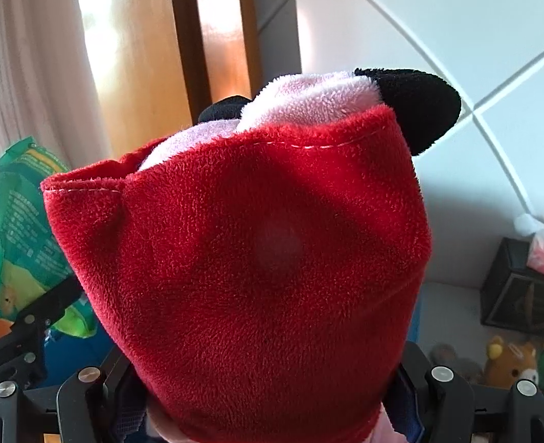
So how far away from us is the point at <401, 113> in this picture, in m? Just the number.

0.066

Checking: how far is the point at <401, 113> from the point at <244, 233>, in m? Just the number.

0.045

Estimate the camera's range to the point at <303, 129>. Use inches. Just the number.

2.5

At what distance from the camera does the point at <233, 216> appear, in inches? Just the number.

2.5

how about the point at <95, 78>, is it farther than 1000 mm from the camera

No

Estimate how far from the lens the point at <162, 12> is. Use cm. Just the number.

47.0

